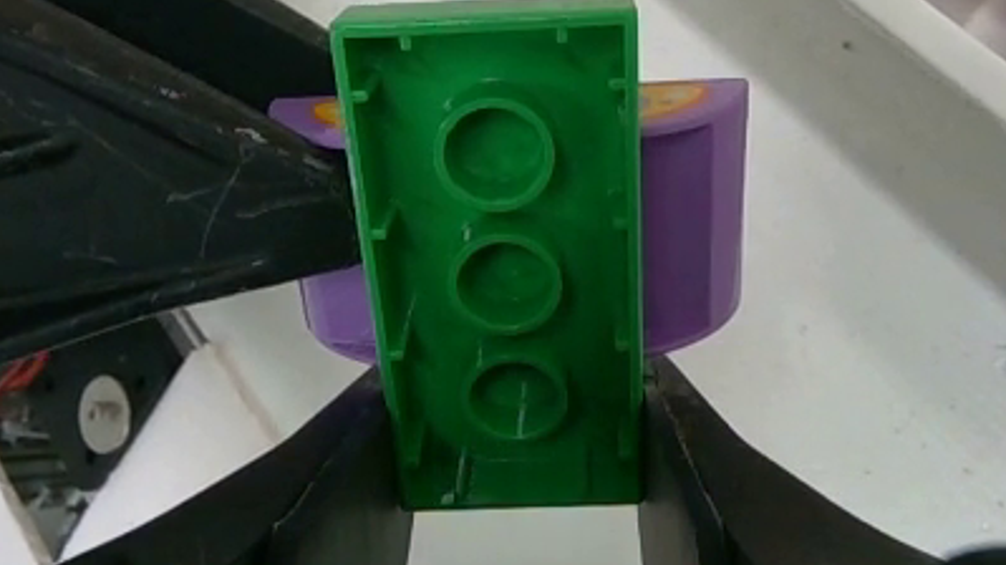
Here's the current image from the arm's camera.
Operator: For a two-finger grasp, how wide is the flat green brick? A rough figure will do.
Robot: approx. 32 millimeters
